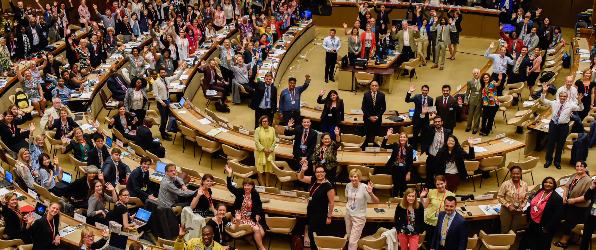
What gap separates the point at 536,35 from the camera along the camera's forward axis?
49.4 ft

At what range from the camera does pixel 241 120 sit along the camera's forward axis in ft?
42.9

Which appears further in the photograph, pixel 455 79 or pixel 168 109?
pixel 455 79

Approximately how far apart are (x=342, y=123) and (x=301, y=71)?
5.46 metres

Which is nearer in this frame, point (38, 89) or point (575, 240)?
point (575, 240)

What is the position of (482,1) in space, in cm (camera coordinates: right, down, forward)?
(626, -420, 1955)

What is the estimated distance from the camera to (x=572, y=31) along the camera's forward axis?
786 inches

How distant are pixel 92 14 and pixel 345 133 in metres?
12.4

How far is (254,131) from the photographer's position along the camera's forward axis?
9852mm

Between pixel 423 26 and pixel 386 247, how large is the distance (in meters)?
9.61

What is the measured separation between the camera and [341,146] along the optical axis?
10.5 metres

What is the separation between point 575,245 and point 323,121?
455 cm

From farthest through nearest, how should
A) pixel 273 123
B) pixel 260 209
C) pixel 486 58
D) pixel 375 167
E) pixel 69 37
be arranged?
pixel 486 58, pixel 69 37, pixel 273 123, pixel 375 167, pixel 260 209

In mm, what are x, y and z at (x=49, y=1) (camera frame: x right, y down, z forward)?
(-8274, -4129, 19266)

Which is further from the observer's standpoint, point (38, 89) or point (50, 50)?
point (50, 50)

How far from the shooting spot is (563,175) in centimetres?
1051

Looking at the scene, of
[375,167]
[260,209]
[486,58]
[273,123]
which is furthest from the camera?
[486,58]

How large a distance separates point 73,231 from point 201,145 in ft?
11.4

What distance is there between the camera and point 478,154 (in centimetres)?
1001

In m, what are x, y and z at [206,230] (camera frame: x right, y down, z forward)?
(-1.05, 1.21, 6.63)

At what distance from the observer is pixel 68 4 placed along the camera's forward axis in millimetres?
19594

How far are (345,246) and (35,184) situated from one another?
15.1ft

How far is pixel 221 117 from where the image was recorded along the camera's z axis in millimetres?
13000
